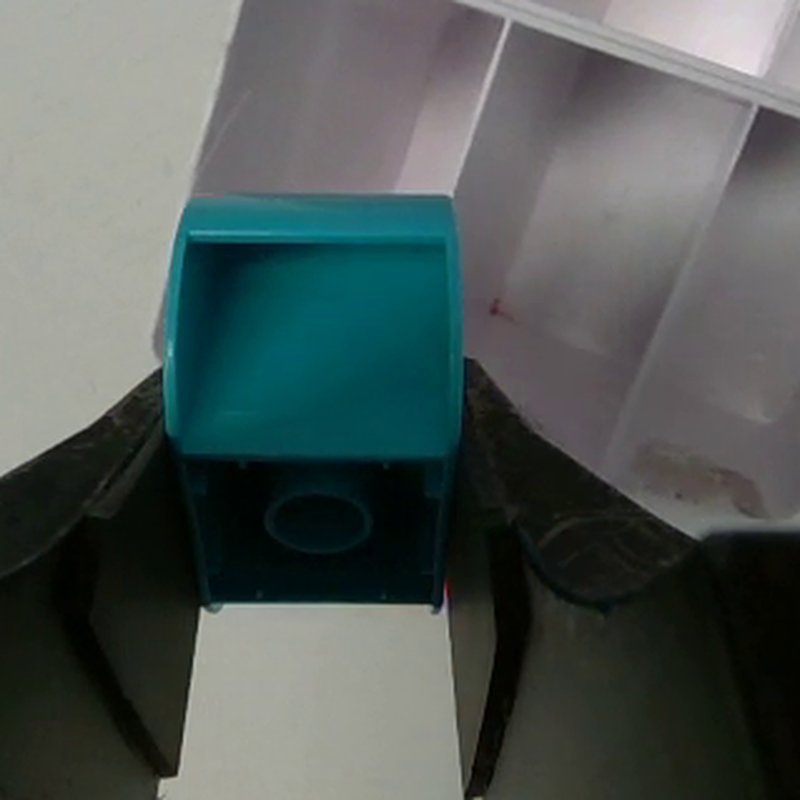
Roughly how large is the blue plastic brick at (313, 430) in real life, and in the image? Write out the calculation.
Actual size ~ 5.4 cm
Opposite edges: (313, 196), (313, 600)
Apparent size = 600 - 196 = 404 px
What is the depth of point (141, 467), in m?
0.097
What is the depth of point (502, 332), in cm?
31.4
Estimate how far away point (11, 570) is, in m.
0.067
